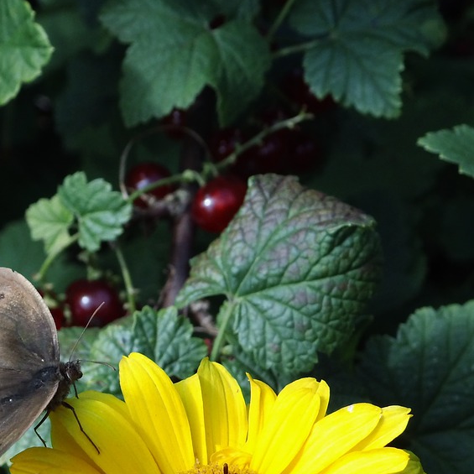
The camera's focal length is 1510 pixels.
The camera sees the grey-green leaf seen at x=287, y=275 at a depth of 27.5 centimeters.
From the viewpoint of this photo, the point at x=310, y=12 is 32.5 centimeters away.
The point at x=230, y=87 is at a depth of 30.8 centimeters.
Along the camera's viewing axis, the point at x=281, y=148 is 32.6 centimeters out.
The camera's distance to the point at x=466, y=382 comes out to 29.2 centimeters.
The actual distance between the grey-green leaf seen at x=287, y=275 and the point at x=466, y=382 is close to 4.5 centimeters.
